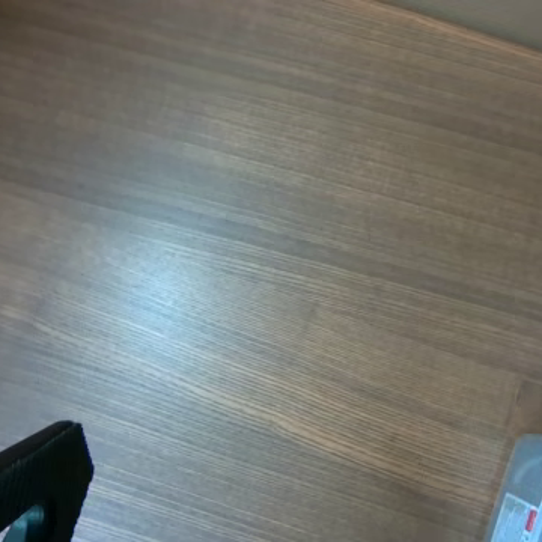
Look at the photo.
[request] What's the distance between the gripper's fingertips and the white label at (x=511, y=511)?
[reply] ~12.3 inches
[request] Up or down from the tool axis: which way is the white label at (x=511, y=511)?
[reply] down
